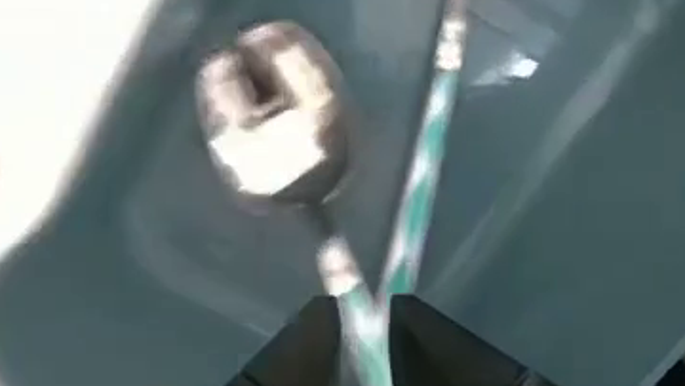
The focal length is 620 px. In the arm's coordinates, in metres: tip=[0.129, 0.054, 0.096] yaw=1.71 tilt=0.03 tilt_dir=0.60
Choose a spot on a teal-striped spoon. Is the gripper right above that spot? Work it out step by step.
Teal-striped spoon: at (423, 179)
Going straight down, the gripper lands at: (334, 179)
Offset right in the image ≈ 0.030 m
Offset up in the image ≈ -0.007 m
Image right, in the arm's axes = (cos(yaw), sin(yaw)) = (cos(1.71), sin(1.71)) = (-0.139, 0.990)
Image up, in the arm's axes = (-sin(yaw), cos(yaw)) = (-0.990, -0.139)
Move = offset right · image right + offset up · image up = 0.030 · (-0.139, 0.990) + (-0.007) · (-0.990, -0.139) = (0.003, 0.031) m
Goal = tip + move = (0.129, 0.054) + (0.003, 0.031) = (0.132, 0.085) m
Length of the move = √(0.003² + 0.031²) = 0.031 m
Lined up (within 0.02 m)? 0.031 ≥ 0.02, so no
